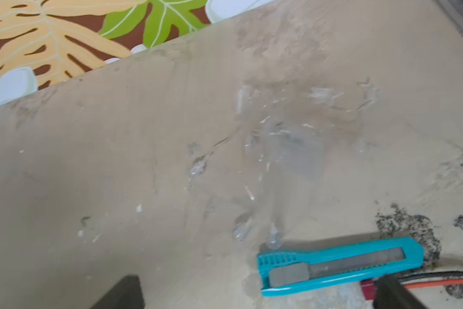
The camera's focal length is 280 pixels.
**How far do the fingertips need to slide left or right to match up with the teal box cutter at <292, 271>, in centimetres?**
3.0 centimetres right

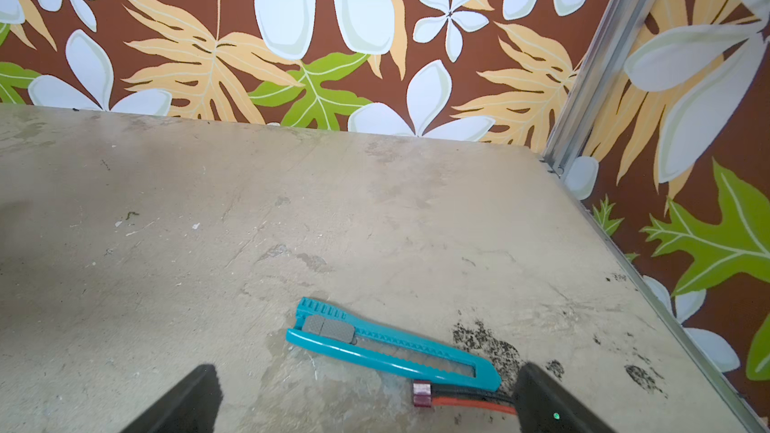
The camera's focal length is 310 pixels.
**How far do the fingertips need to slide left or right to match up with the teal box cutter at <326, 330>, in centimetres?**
2.8 centimetres left

